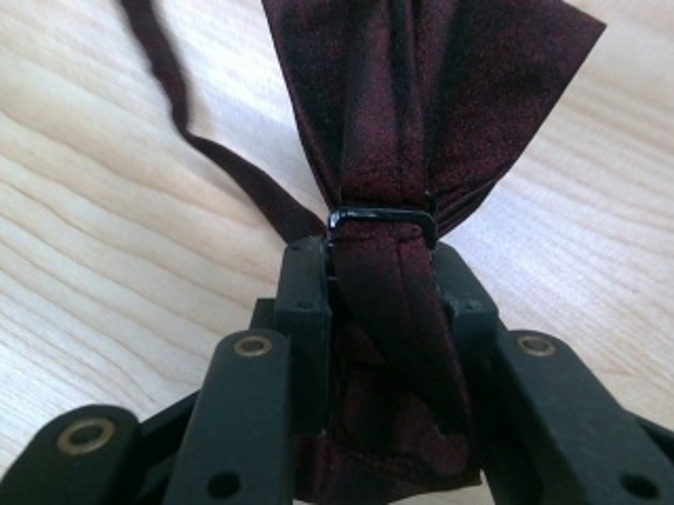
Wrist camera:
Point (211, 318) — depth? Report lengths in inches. About 5.5 inches
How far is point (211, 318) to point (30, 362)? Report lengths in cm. About 6.0 centimeters
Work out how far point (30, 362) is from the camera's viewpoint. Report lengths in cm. About 14.1 centimeters
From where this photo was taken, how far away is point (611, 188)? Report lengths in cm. About 14.0 centimeters
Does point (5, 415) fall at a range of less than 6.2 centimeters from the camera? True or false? False
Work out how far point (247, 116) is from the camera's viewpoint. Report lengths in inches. About 5.6 inches
